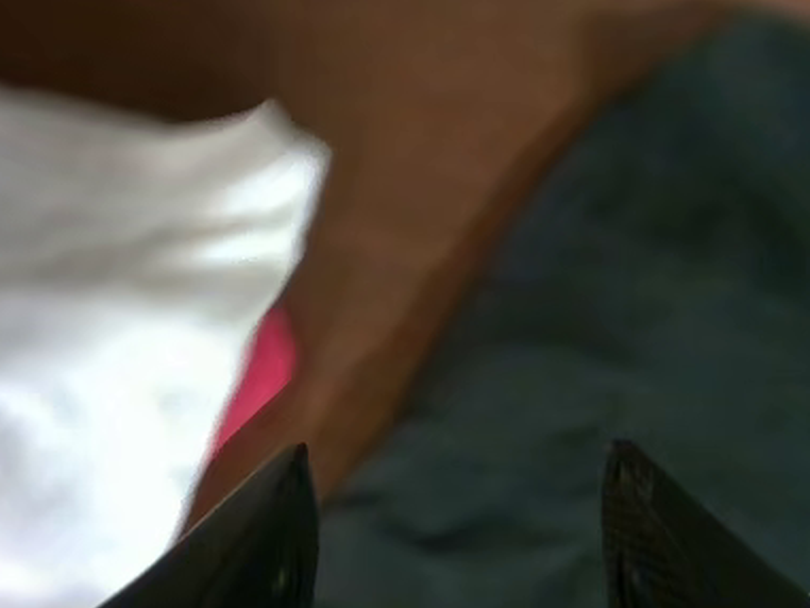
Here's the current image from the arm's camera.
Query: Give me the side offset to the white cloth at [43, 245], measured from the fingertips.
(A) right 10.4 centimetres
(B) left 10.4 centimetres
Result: B
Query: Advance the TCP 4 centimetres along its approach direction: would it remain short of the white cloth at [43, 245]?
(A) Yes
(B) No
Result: A
